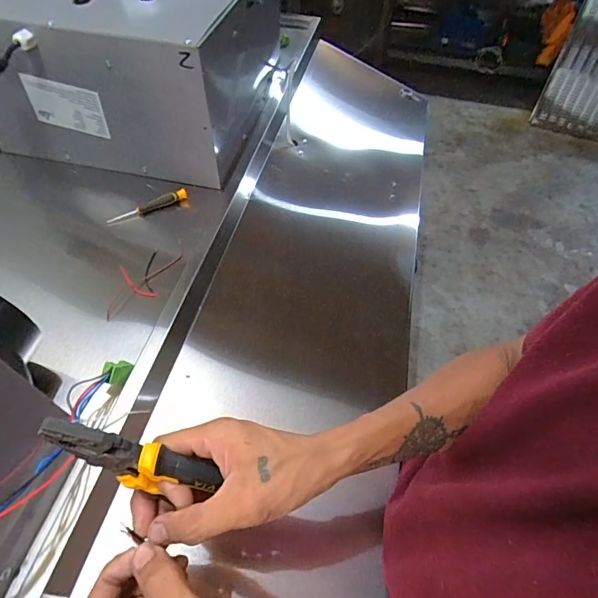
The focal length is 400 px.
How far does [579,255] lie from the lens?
2.069 metres

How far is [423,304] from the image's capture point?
182.8 centimetres

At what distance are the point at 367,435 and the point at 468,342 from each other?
157.2 cm

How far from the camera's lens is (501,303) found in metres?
1.893

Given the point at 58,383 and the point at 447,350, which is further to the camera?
the point at 447,350

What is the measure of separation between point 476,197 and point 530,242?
1.380 feet

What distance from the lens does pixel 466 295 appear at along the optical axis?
191.6 centimetres

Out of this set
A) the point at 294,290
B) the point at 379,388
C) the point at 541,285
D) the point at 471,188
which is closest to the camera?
the point at 379,388

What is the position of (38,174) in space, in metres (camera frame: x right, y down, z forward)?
(-0.488, -0.233, 0.753)

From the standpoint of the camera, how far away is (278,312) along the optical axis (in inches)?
25.83

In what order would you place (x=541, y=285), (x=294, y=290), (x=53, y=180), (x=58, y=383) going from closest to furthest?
(x=58, y=383) < (x=294, y=290) < (x=53, y=180) < (x=541, y=285)

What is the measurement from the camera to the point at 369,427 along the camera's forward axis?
1.073 feet

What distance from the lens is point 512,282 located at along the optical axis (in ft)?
6.440

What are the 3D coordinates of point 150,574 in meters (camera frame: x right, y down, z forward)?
(-0.093, 0.173, 0.252)

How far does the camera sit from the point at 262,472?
0.273 metres

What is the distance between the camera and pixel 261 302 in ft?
2.152

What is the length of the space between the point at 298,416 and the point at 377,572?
0.336 m

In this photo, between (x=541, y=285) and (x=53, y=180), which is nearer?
(x=53, y=180)

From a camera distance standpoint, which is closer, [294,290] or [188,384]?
[188,384]

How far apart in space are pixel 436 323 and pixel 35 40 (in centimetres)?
162.6

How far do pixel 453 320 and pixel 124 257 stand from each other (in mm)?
1418

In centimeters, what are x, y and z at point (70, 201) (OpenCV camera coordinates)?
(-44.6, -19.2, 78.7)

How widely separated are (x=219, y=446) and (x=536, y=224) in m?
2.429
